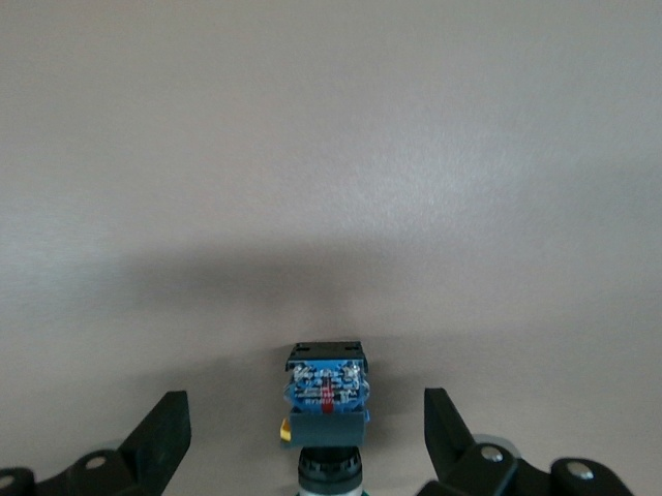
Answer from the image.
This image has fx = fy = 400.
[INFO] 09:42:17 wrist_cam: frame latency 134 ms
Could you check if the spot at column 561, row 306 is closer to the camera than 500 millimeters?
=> yes
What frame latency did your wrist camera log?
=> The logged frame latency was 134 ms.
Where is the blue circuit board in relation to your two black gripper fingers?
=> The blue circuit board is between the two black gripper fingers.
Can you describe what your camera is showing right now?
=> Two black gripper fingers reach in from the bottom corners on either side of a small device with a blue circuit board, against a plain, slightly shiny grey surface.
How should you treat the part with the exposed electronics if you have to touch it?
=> Hold it gently by its edges or casing, and avoid pressing on or scraping the exposed components.
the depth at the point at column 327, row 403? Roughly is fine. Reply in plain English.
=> The point at column 327, row 403 sits 168 millimeters from the camera.
